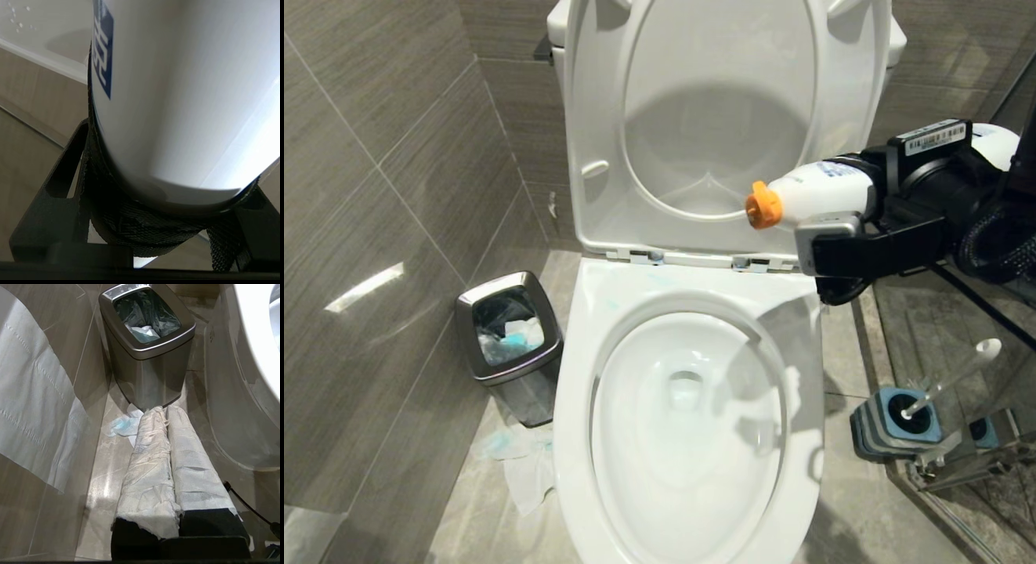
**For the point at (x=11, y=31) and the point at (x=216, y=158), whose distance to the camera is larger?**
It's the point at (x=11, y=31).

**The bottle at (x=184, y=97) vs the point at (x=54, y=97): is the first one farther from the camera?**
no

**What's the depth of the point at (x=124, y=210) in this frame? [millimetres]**
Roughly 82 millimetres from the viewpoint.

**Could you tell me how far apart the point at (x=263, y=244) and the bottle at (x=184, y=97) really are? [millimetres]**
Just about 51 millimetres.

**So how far is the point at (x=11, y=31) from the point at (x=216, y=158)? [millimetres]**
Roughly 287 millimetres.

**From the camera's point of view, is the point at (x=33, y=254) more than 30 millimetres away?**
yes

**the camera and the point at (x=121, y=165) less than 100 millimetres apart?**
yes

**If I'm looking through this camera, how far away is the point at (x=263, y=244)? [millimetres]**
It's roughly 72 millimetres from the lens.

